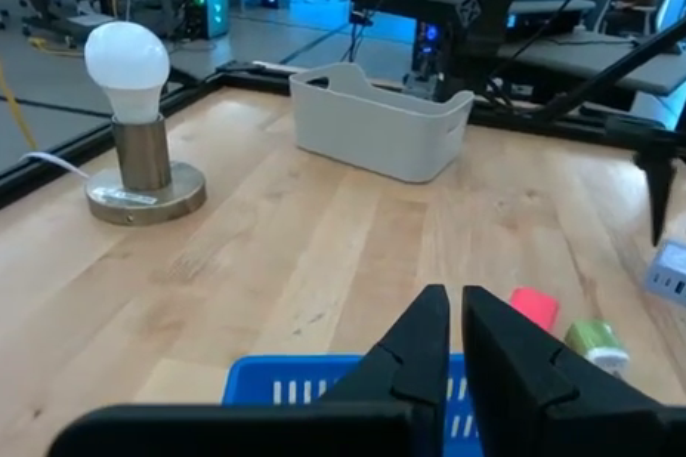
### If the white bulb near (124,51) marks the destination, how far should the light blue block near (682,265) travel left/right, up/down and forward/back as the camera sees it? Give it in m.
0.449 left; 0.168 up; 0.041 back

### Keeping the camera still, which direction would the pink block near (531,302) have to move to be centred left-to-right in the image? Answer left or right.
left

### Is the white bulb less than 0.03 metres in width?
Nope

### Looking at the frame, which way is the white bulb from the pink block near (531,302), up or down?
up

